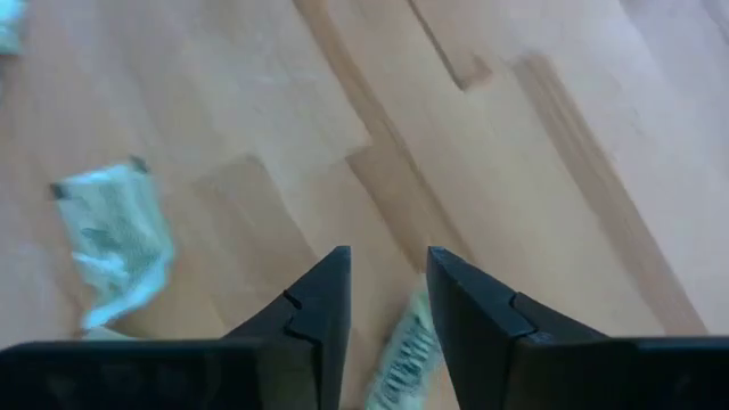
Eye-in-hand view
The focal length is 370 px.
**How far do the arm's fingertips sit from the pale green-and-white crinkly packet @ (117, 229), in cm? Leave out the unit.**
11.0

